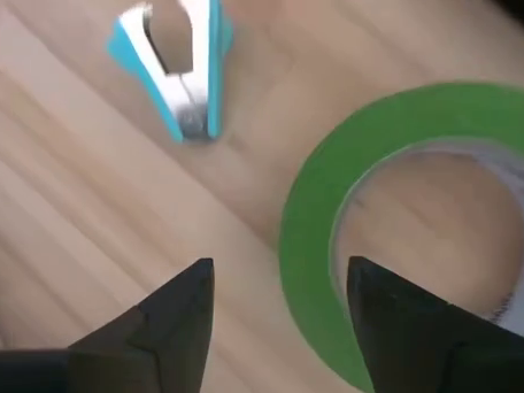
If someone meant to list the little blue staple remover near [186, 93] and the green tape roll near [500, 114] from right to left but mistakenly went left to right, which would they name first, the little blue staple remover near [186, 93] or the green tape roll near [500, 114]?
the little blue staple remover
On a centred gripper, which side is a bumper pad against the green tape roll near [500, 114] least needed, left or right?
left
